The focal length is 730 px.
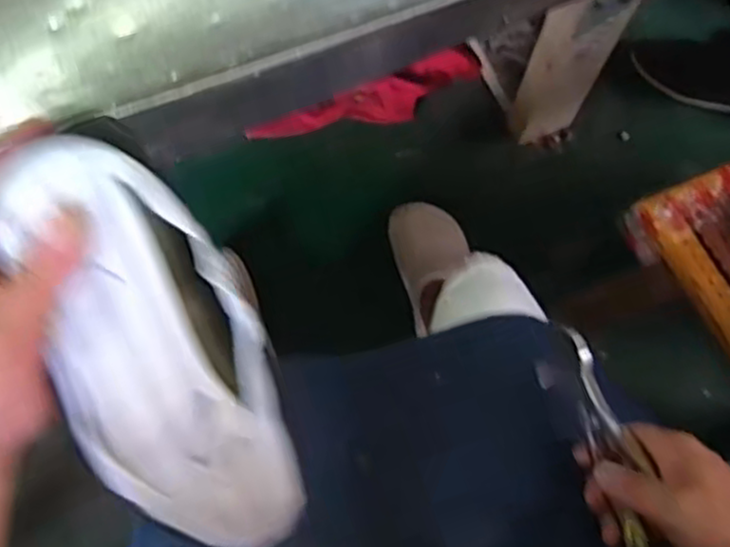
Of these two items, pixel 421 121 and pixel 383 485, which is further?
pixel 421 121

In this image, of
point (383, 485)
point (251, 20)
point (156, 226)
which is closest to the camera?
point (156, 226)

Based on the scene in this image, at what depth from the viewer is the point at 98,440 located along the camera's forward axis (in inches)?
14.37

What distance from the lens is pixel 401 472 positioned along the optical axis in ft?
2.036

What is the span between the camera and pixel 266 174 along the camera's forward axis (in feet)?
4.020

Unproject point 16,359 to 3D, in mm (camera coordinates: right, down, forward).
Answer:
(-152, 36, 321)

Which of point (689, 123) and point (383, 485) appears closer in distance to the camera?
point (383, 485)

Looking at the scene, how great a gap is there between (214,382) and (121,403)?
0.045 m

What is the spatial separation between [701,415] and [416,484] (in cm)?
67.5

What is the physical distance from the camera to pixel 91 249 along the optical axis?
324 millimetres

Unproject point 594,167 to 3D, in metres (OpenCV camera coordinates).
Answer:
(0.395, -0.185, 1.249)

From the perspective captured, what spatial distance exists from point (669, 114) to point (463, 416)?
877 millimetres

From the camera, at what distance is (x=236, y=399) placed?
1.238 feet

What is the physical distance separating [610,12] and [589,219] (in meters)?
0.432

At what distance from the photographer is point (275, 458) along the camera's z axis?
40.9 centimetres

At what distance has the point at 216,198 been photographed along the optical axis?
1196 mm

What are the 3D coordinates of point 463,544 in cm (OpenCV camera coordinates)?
(7.7, 20.9, 60.7)

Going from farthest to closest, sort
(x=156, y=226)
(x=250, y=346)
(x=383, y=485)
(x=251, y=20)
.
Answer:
(x=383, y=485) → (x=251, y=20) → (x=250, y=346) → (x=156, y=226)

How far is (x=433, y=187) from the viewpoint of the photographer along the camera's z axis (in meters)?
1.264

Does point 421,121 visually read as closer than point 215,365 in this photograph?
No

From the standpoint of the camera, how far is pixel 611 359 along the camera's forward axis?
1.181 meters

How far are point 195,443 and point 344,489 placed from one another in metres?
0.251

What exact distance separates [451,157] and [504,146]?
9.2cm
